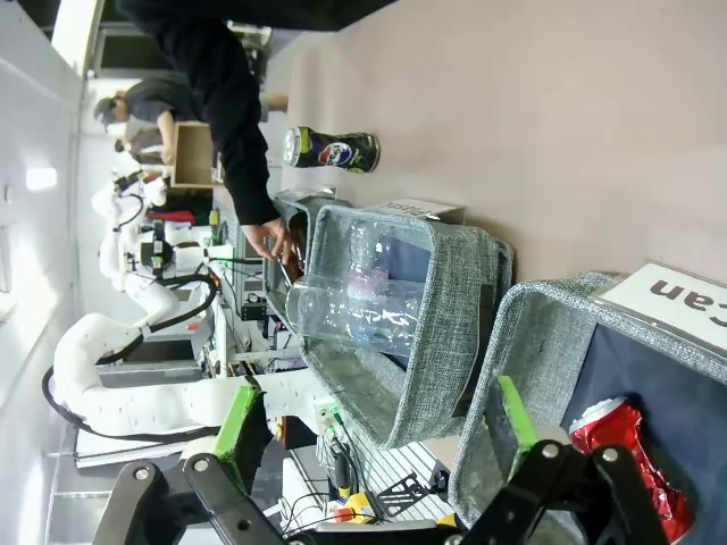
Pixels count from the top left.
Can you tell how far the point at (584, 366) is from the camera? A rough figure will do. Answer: The camera is 30 cm from the point at (584, 366).
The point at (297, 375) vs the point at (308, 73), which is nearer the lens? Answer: That would be the point at (308, 73).
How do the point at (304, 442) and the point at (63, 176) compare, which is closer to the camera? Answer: It's the point at (304, 442).
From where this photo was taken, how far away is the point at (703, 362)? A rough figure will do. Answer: Roughly 15 cm from the viewpoint.
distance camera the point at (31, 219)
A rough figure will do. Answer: That's 293 cm.
